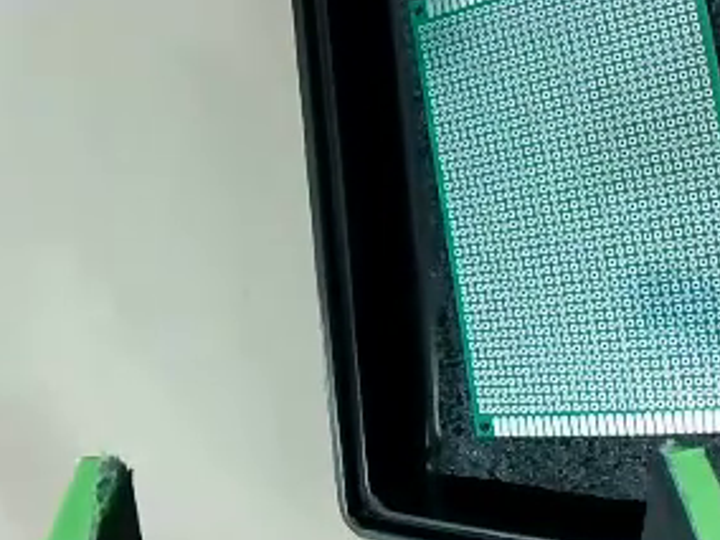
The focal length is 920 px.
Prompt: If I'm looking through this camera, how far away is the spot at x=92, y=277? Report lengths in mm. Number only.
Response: 356

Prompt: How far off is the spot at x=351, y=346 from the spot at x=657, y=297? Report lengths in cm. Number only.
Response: 8.4

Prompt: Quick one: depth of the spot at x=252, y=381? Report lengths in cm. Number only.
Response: 31.1

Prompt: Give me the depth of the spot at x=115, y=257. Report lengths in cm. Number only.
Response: 34.6

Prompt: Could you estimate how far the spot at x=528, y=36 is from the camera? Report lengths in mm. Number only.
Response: 219

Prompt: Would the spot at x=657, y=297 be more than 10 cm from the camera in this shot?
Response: Yes

